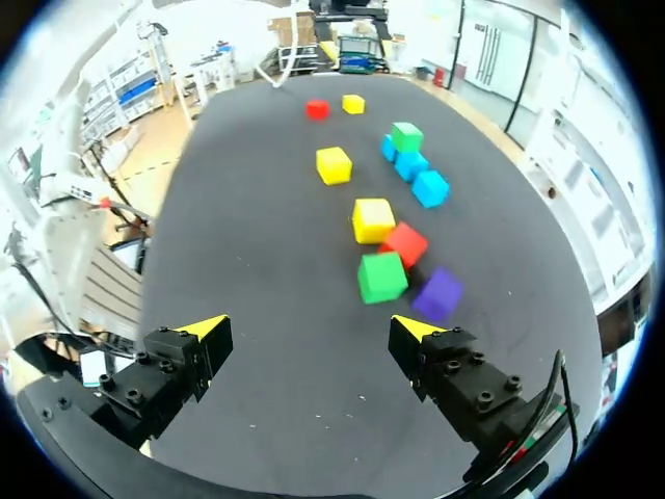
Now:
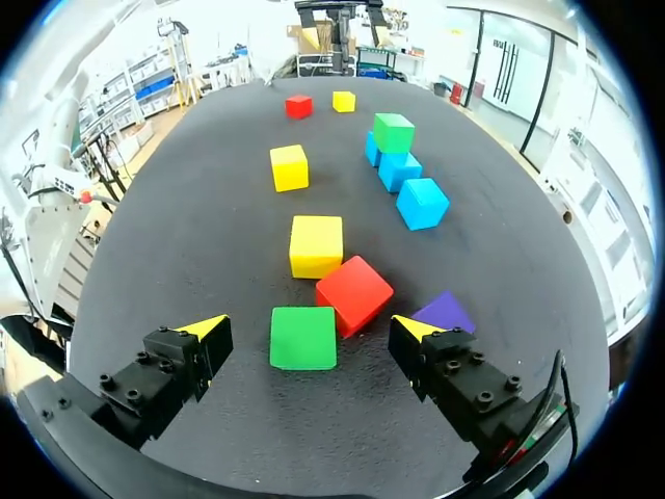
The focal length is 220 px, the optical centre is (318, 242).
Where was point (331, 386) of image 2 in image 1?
[397, 311]
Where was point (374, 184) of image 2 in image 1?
[392, 176]
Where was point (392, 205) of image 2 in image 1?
[409, 191]
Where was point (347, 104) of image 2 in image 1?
[357, 107]
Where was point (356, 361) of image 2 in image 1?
[409, 293]
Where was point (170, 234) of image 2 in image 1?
[240, 223]
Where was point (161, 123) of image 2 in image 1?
[147, 126]
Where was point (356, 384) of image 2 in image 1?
[412, 308]
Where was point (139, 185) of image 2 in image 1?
[180, 184]
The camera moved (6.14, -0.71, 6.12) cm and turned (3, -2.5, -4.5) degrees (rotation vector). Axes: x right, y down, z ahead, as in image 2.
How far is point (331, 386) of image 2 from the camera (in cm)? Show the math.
In image 1: (397, 311)
Lens distortion: too large to triangulate
Depth ≈ 10.3 cm
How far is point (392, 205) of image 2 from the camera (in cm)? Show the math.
In image 1: (409, 191)
Lens distortion: too large to triangulate
Depth ≈ 18.6 cm
